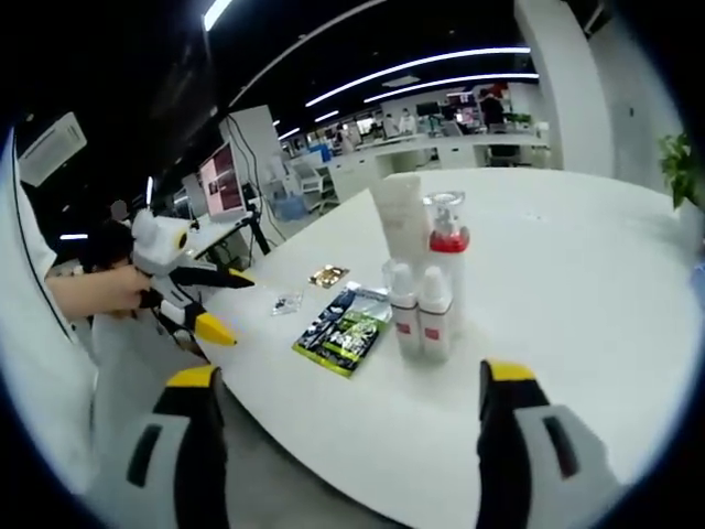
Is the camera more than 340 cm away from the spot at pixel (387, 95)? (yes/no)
yes
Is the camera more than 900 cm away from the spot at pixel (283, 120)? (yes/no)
no
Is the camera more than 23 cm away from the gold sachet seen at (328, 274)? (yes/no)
yes
